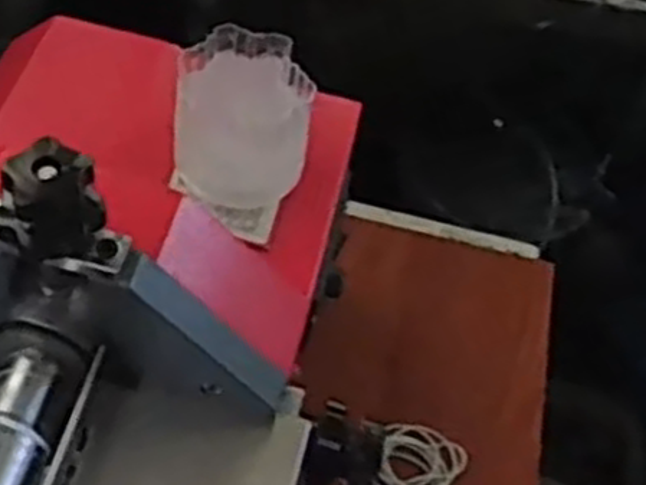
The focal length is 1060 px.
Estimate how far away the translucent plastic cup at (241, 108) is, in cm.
59.3
